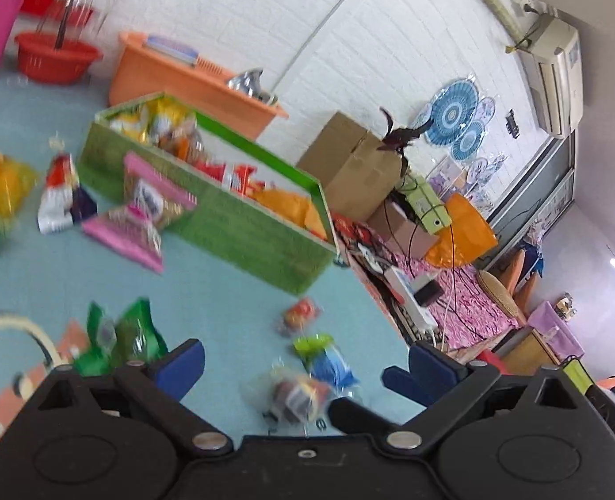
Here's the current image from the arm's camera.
How far away does the point at [479, 240] sit from the point where this was shot? (in cm)
Answer:
123.0
What's the distance from my viewpoint to the point at [310, 317]? (in cm)
Answer:
31.1
I want to know how far the point at [413, 220] is from the camera. (in cm)
Answer:
104.9
Which is farther out, the point at [530, 160] or the point at [297, 128]?
Answer:
point at [530, 160]
Of the two, the point at [204, 192] and the point at [92, 359], which one is farther back?
Answer:
point at [204, 192]
Taking depth into account, what's the distance between the point at [92, 359] and the point at [479, 240]? (in cm)
Answer:
136.8
How distant is the point at [530, 160] from the point at [297, 128]? (in cm)
Answer:
169.8
Let me check the distance from the point at [413, 220] to the point at [310, 317]. (in cm)
Answer:
83.1
